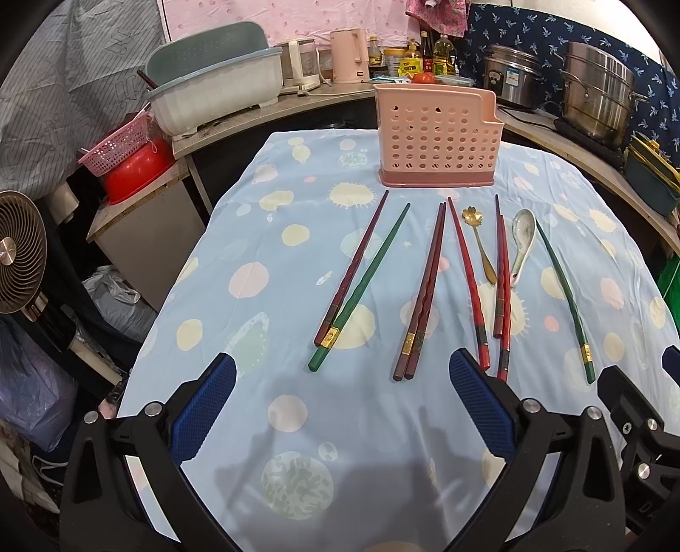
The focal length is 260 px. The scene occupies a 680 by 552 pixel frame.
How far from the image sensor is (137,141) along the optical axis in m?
0.528

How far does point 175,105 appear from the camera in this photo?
465mm

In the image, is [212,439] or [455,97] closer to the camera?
[212,439]

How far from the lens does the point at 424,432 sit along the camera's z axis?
0.494ft

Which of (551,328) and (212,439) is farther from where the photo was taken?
(551,328)

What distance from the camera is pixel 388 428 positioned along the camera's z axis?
6.17 inches

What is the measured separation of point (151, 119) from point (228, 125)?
0.977 feet

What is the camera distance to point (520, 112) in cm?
66.0

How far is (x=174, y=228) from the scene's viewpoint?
63.3 cm

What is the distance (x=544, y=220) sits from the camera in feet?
0.913

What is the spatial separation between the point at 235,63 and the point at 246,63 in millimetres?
30

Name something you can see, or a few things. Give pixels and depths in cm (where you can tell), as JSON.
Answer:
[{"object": "fan", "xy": [19, 251]}, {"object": "pink perforated utensil holder", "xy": [438, 136], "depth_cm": 29.4}, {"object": "light blue spotted cloth", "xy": [277, 237], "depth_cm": 30.2}, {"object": "dish rack", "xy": [212, 97], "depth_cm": 51.4}]

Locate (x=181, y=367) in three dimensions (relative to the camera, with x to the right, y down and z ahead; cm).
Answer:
(-14.6, 8.3, 19.7)

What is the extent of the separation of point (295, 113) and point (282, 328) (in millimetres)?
632

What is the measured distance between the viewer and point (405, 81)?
801 mm

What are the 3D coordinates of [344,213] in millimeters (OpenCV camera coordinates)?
(5, -78, 321)

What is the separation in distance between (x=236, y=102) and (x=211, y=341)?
67.7 centimetres

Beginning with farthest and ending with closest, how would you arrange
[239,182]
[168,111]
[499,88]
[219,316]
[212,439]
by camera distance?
1. [499,88]
2. [168,111]
3. [239,182]
4. [219,316]
5. [212,439]
